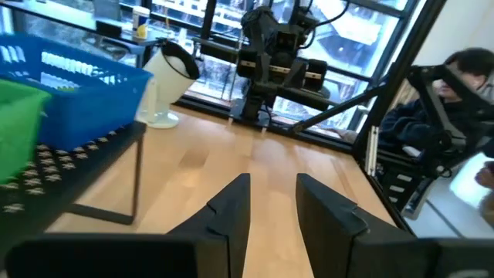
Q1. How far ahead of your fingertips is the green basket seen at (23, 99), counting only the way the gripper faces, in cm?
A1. About 6.1cm.

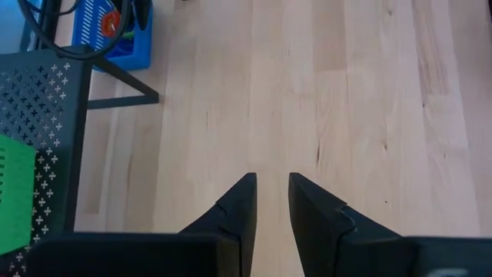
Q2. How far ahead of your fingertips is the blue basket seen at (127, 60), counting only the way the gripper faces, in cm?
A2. About 29.8cm.

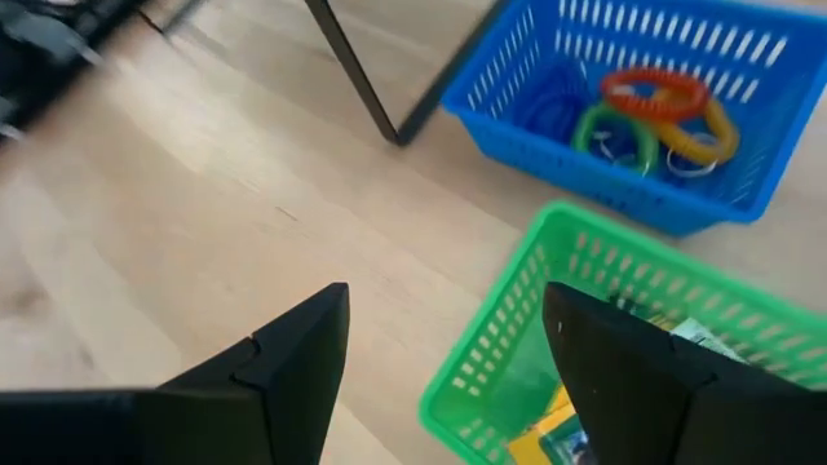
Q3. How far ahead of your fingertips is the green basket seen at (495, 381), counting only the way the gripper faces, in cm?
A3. About 7.9cm.

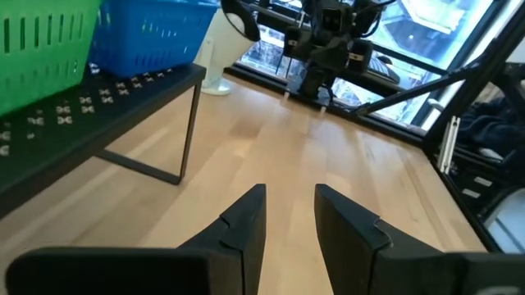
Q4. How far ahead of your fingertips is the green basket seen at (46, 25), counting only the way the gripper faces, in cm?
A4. About 3.4cm.

